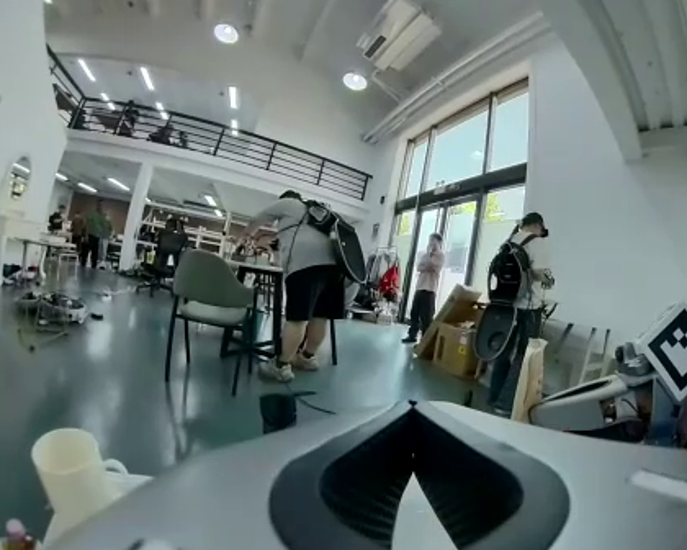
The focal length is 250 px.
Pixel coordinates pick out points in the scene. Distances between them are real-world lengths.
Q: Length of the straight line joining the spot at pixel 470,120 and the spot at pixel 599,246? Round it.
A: 3.6 metres.
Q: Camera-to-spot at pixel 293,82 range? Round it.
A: 5.6 metres.
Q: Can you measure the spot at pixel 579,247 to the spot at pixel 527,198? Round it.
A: 0.9 metres.
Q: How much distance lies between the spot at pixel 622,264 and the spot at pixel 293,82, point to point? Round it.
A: 7.6 metres.
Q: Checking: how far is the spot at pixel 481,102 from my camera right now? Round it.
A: 3.5 metres.
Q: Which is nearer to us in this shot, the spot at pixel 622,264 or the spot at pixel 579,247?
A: The spot at pixel 622,264.
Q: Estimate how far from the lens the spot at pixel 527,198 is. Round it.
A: 2.3 metres.
